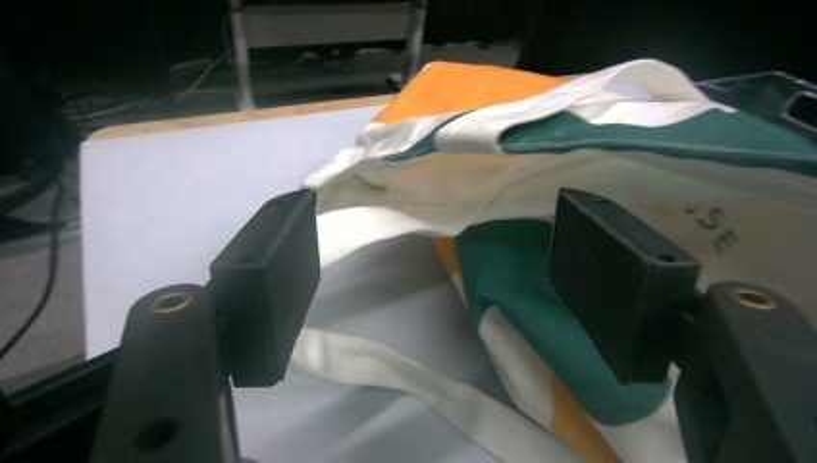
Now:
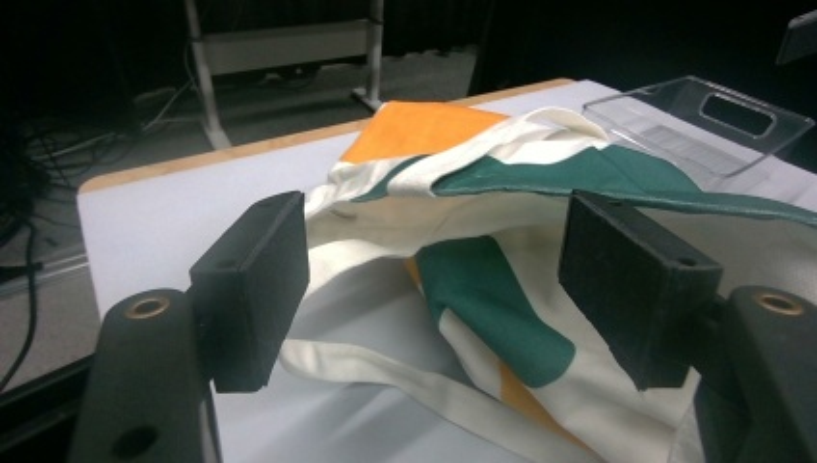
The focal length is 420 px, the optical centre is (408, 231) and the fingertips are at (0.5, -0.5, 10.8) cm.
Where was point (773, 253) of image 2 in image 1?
out of view
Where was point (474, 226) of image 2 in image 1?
[541, 203]
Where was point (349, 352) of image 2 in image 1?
[364, 348]
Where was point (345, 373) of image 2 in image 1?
[357, 373]
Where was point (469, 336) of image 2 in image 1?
[518, 345]
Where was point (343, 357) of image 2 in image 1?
[356, 354]
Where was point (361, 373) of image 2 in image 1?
[375, 375]
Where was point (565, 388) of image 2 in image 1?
[651, 433]
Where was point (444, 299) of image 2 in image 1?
[490, 296]
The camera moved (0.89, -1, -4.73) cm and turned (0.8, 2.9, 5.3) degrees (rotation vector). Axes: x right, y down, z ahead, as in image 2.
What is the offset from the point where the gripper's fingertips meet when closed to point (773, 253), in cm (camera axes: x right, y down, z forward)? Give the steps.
Same point in image 1: out of view, so can't triangulate
Depth ≈ 12.2 cm
Right of the camera = (x − centre x) × depth ÷ focal length = (773 − 408) × 12.2 ÷ 420 = 10.6 cm
Down from the camera = (y − centre y) × depth ÷ focal length = (253 − 231) × 12.2 ÷ 420 = 0.6 cm
From the fingertips = (right, down, depth) − fingertips = (10.6, 0.6, 12.2) − (0.5, -0.5, 10.8) = (10.1, 1.1, 1.4) cm
Is that point where the fingertips would close? no
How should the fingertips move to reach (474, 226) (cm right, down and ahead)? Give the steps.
Same point in image 1: (541, 203)
Lens distortion: small
Corrected for the turn = (541, 203) rotated by (-0.8, -2.9, -5.3) degrees = (515, 198)
Disparity in x = 515 − 474 = 41 px
Pixels from centre = 515 − 408 = 107 px
Depth = (focal length × move right − pixels from centre × move ahead) ÷ disparity = (420 × 0.89 − 107 × (-4.73)) ÷ 41 = (373.8 − (-506.11)) ÷ 41 = 879.91 ÷ 41 = 21.5 cm
Right of the camera = (x − centre x) × depth ÷ focal length = (474 − 408) × 21.5 ÷ 420 = 3.4 cm
Down from the camera = (y − centre y) × depth ÷ focal length = (226 − 231) × 21.5 ÷ 420 = -0.3 cm
From the fingertips = (right, down, depth) − fingertips = (3.4, -0.3, 21.5) − (0.5, -0.5, 10.8) = (2.9, 0.2, 10.7) cm
Is that point where the fingertips would close? no
